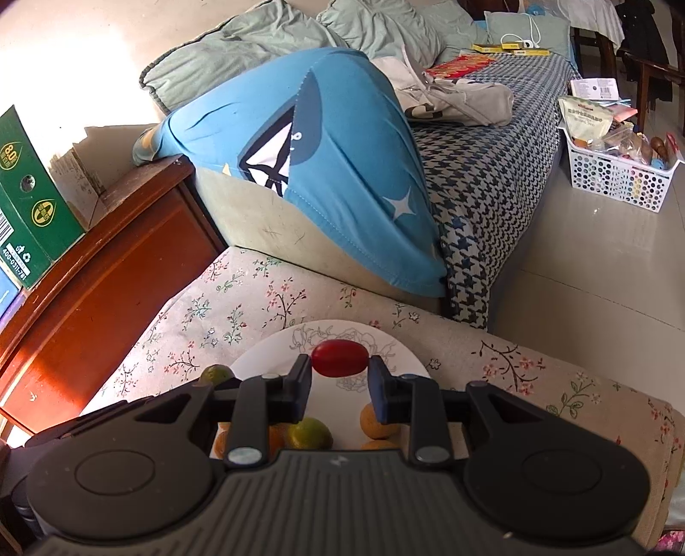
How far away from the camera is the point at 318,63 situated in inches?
6.81

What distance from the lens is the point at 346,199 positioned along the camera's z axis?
0.226 m

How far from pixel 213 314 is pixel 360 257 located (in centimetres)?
20.5

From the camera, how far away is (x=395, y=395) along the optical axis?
94mm

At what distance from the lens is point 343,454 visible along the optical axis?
57mm

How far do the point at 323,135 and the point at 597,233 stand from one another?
0.867m

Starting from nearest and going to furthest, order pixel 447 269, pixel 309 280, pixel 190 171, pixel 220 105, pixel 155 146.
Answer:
1. pixel 220 105
2. pixel 447 269
3. pixel 309 280
4. pixel 190 171
5. pixel 155 146

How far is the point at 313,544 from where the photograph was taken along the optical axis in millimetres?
36

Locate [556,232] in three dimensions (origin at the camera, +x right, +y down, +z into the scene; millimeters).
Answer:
(596, -151, 711)

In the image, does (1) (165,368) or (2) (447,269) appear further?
(1) (165,368)

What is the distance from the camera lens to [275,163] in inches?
9.75

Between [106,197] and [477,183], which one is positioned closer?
[477,183]

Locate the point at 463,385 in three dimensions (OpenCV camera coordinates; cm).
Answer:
(9.1, 7.1, 20.9)

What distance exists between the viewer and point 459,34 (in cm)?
100.2

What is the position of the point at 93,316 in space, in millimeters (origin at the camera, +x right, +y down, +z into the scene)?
(-325, 39, 332)

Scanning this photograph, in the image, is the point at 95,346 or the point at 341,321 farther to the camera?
the point at 95,346

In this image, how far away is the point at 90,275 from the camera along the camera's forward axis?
0.318 meters

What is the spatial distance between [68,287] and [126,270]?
0.292ft

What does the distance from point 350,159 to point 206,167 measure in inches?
8.64

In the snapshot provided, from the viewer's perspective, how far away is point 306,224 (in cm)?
29.1

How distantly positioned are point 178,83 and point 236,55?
0.496ft

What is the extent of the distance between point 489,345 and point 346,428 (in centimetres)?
12.4

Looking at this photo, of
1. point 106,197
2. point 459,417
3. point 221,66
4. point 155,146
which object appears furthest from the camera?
point 221,66
